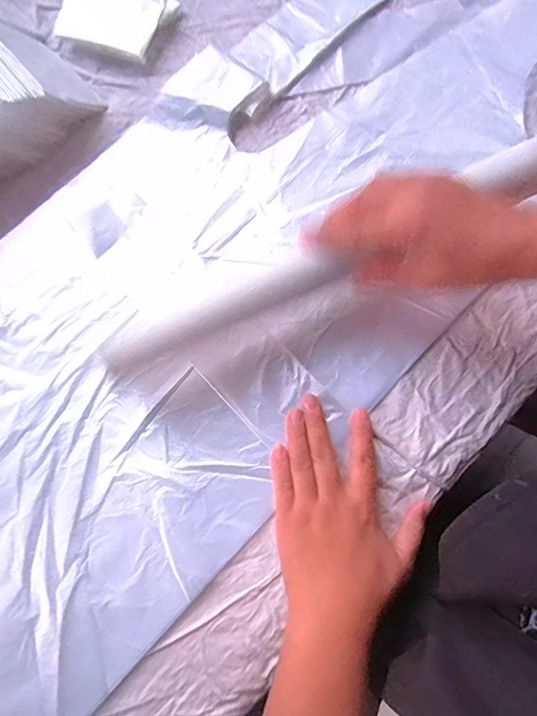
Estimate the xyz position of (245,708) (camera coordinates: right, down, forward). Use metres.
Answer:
(-0.016, 0.242, 0.301)

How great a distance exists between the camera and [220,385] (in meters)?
0.349

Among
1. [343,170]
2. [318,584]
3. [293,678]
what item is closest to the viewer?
[293,678]

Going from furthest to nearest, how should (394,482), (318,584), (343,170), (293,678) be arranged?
(343,170) → (394,482) → (318,584) → (293,678)

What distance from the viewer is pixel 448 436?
0.338 meters

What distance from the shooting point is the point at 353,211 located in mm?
313

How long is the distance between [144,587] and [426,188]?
1.067 ft

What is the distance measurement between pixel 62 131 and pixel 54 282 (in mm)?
135

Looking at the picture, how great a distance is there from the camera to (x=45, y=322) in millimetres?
366

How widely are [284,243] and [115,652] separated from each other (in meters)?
0.323

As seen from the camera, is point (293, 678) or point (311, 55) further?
point (311, 55)

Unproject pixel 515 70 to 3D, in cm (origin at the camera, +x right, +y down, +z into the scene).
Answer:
(21.6, -24.9, 42.1)

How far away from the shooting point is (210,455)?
0.336 meters

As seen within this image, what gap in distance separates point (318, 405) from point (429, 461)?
9.2 cm

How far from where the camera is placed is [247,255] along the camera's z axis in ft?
1.255

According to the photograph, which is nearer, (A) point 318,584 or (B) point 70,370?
(A) point 318,584

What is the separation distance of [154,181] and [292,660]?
36.8 cm

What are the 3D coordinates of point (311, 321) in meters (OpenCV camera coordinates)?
(0.033, -0.028, 0.363)

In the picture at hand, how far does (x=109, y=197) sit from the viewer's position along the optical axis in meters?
0.385

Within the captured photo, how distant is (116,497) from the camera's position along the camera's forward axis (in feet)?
1.074

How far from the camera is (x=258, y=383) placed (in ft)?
1.154

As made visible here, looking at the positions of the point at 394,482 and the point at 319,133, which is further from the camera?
the point at 319,133

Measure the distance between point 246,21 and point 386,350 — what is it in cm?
33.1
